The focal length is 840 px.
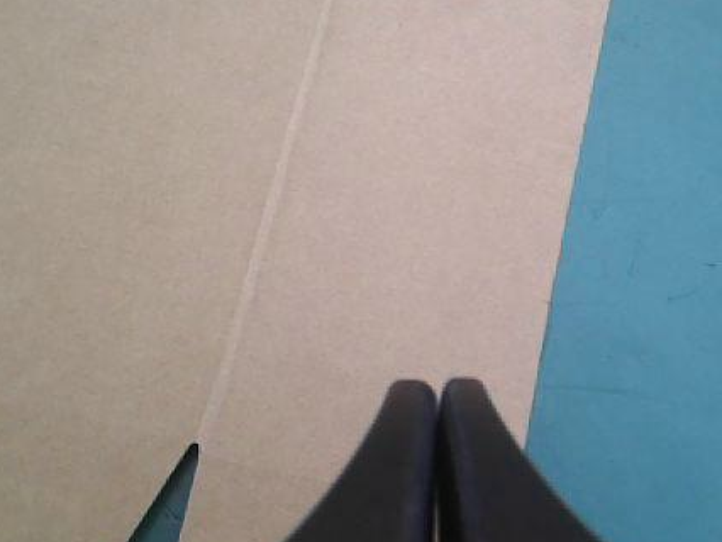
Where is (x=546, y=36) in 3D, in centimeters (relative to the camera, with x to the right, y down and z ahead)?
(6.7, -8.5, 29.6)

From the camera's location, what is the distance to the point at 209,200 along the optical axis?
0.285 m

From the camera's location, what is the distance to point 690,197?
0.287 m

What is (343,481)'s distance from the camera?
0.092 metres

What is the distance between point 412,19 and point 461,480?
0.771 feet

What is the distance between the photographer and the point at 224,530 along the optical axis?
0.871ft

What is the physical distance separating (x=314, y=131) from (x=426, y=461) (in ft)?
0.680

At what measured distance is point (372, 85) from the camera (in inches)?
11.53

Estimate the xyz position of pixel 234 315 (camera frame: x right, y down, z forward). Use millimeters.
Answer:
(-41, 14, 278)

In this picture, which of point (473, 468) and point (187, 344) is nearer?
point (473, 468)

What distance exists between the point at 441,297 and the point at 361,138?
62 millimetres

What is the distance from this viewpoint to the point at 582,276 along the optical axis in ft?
0.924

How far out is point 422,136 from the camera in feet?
0.951

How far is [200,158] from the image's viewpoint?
0.942 ft

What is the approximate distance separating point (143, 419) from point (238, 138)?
97 millimetres

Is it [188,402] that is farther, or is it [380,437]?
[188,402]

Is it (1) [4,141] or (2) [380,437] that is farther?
(1) [4,141]

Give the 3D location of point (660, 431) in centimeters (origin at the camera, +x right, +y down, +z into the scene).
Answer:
(9.8, 5.3, 27.3)

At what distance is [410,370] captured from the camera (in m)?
0.275

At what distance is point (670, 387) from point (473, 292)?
0.072 meters

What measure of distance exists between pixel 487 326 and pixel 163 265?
10.8 centimetres
